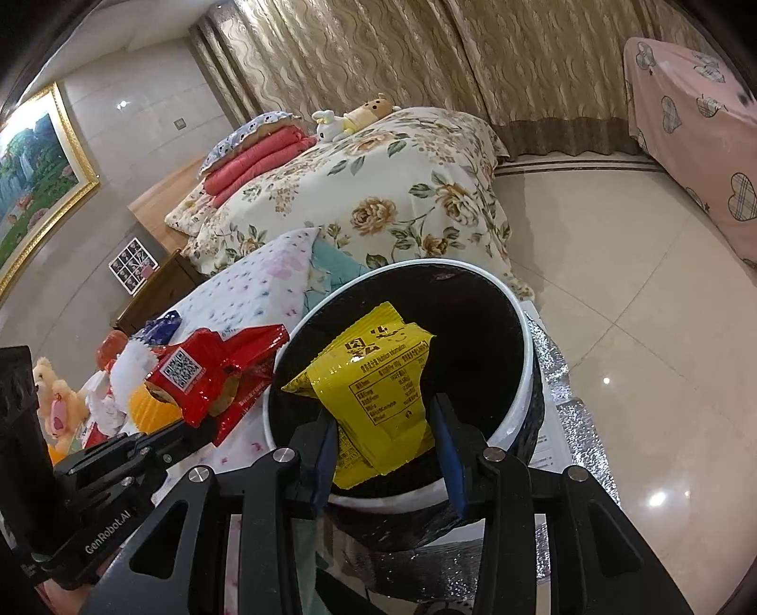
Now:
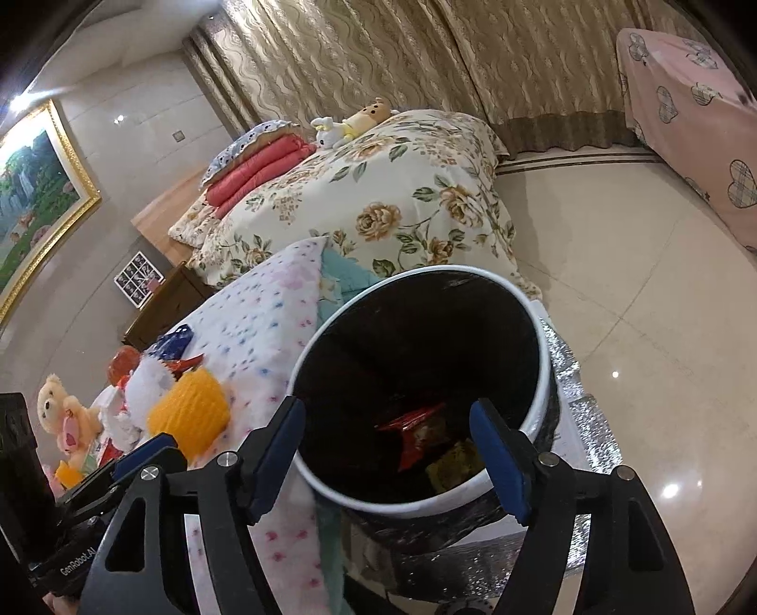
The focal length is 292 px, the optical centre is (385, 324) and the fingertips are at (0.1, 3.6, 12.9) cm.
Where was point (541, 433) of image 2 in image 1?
[522, 432]
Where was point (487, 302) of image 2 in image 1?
[474, 297]
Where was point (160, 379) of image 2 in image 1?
[145, 363]
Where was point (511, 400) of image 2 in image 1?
[495, 399]
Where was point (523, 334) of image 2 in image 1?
[508, 331]
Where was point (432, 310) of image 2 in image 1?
[419, 303]
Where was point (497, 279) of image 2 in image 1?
[485, 275]
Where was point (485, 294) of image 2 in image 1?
[473, 290]
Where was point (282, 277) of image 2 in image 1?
[270, 265]
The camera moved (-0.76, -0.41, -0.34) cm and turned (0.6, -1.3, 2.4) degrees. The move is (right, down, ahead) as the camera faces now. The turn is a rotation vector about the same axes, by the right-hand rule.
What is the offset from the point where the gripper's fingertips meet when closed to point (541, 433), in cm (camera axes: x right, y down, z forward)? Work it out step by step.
In image 1: (522, 432)
Lens distortion: too large to triangulate
Depth ~ 14.6 cm
Right of the camera ~ 9.2 cm
Down from the camera ~ 6.4 cm
Offset = (right, down, depth) - fingertips = (9.2, 6.4, 14.6) - (0.1, 3.6, 12.9) = (9.1, 2.8, 1.7) cm
Between the fingers? no
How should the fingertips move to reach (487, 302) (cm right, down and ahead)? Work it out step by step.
In image 1: (474, 297)
Lens distortion: small
Corrected for the turn = (474, 297) rotated by (-0.6, 1.3, -2.4) degrees = (480, 296)
Disparity in x = 480 - 487 = -7 px, too small to triangulate
Depth ~ 23.0 cm
Right of the camera ~ 8.4 cm
Down from the camera ~ -1.8 cm
Offset = (right, down, depth) - fingertips = (8.4, -1.8, 23.0) - (0.1, 3.6, 12.9) = (8.3, -5.4, 10.1) cm
Between the fingers? no
